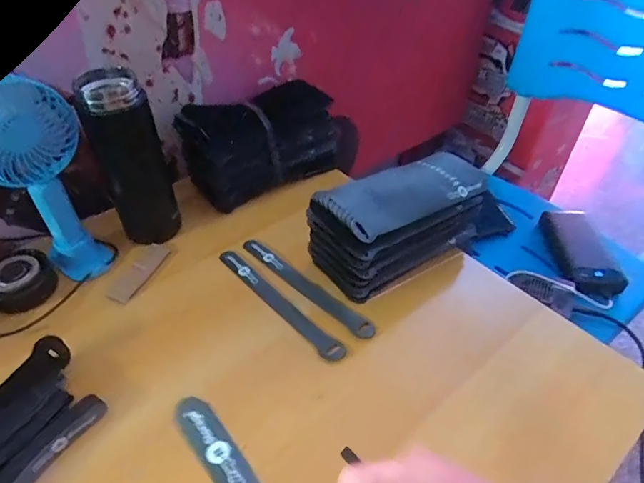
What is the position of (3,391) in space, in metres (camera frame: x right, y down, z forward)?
(-0.284, 0.133, 0.403)

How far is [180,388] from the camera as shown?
0.429m

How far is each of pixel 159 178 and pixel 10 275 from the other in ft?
0.645

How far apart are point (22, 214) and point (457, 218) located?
55.5 centimetres

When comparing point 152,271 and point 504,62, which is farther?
point 504,62

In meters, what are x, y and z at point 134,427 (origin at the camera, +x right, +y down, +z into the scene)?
(-0.166, 0.165, 0.400)

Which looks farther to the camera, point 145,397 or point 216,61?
point 216,61

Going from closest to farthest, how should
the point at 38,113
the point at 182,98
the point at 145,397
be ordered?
1. the point at 145,397
2. the point at 38,113
3. the point at 182,98

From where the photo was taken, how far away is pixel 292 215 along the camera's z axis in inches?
24.97

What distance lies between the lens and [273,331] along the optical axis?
0.478 metres

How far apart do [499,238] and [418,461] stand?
59.5cm

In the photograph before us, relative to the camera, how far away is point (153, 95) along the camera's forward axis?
2.131 ft

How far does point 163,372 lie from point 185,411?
0.176 metres

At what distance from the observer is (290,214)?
0.638 meters

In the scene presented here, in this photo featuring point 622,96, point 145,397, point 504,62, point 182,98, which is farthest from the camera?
point 504,62

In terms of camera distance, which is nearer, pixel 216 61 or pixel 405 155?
pixel 216 61

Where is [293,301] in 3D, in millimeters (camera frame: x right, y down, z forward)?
(-33, 67, 509)

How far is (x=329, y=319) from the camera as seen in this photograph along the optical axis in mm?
487

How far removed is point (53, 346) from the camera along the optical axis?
0.438 m

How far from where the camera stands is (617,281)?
687 millimetres

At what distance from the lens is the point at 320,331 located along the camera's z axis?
18.71 inches

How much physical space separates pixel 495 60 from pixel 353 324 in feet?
3.983

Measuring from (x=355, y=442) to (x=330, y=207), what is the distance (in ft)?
0.745
